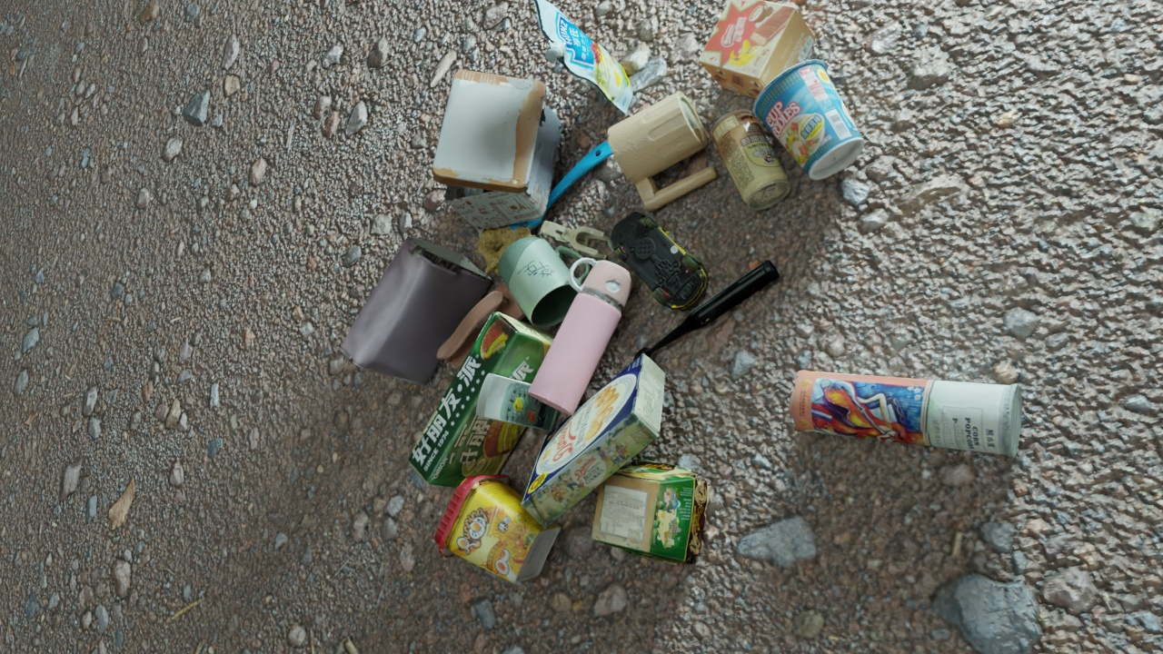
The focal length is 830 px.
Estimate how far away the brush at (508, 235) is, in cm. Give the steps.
Opposite edges: (606, 141), (485, 263)
Actual size parallel to the image plane ≈ 24.4 cm
Size in pixels = √((606 − 485)² + (263 − 141)²) = 172 px
Distance = focal length × actual size / size in pixels = 830 × 24.4 / 172 = 117.7 cm
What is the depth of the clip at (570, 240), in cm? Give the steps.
Opposite edges: (540, 227), (607, 243)
Actual size parallel to the image plane ≈ 9.6 cm
Size in pixels = √((607 − 540)² + (243 − 227)²) = 69 px
Distance = focal length × actual size / size in pixels = 830 × 9.6 / 69 = 115.5 cm
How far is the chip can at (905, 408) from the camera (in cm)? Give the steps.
Opposite edges: (790, 406), (1020, 421)
Actual size parallel to the image plane ≈ 23.7 cm
Size in pixels = √((1020 − 790)² + (421 − 406)²) = 230 px
Distance = focal length × actual size / size in pixels = 830 × 23.7 / 230 = 85.5 cm
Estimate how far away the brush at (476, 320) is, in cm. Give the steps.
Opposite edges: (437, 357), (515, 300)
Actual size parallel to the image plane ≈ 13.8 cm
Size in pixels = √((515 − 437)² + (357 − 300)²) = 97 px
Distance = focal length × actual size / size in pixels = 830 × 13.8 / 97 = 118.1 cm
